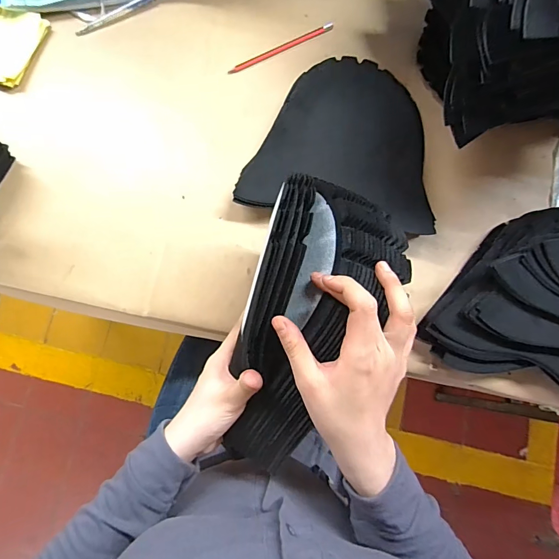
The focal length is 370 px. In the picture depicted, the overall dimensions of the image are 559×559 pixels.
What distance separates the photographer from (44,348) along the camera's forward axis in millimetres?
1124

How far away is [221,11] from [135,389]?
1068 millimetres

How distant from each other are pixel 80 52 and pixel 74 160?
171 millimetres

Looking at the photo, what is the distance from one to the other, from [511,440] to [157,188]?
1.389m

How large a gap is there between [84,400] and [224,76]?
3.451ft

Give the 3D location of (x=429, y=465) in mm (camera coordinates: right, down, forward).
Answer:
(469, 591, 1273)

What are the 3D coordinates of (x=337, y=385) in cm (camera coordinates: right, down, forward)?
(4.1, 7.8, 28.4)

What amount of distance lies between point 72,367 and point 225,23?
106.6cm

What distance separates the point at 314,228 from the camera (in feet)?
1.123

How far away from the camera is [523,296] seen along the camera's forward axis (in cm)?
46.5

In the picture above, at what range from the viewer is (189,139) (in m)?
0.508

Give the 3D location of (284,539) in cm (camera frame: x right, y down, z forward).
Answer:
(0.1, 16.9, 25.1)

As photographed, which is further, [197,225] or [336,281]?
[197,225]

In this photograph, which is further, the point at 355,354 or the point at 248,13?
the point at 248,13

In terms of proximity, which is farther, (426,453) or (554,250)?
(426,453)

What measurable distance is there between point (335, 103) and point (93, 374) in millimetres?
1072

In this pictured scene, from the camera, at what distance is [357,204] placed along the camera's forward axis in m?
0.333

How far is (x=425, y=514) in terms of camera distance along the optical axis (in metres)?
0.345

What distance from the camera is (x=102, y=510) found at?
31.6 cm

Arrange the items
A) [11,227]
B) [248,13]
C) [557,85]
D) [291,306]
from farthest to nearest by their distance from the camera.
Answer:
[248,13] > [11,227] > [557,85] > [291,306]

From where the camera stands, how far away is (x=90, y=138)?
19.26 inches

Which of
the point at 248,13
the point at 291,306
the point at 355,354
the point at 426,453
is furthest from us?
the point at 426,453

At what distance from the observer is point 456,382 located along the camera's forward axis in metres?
0.514
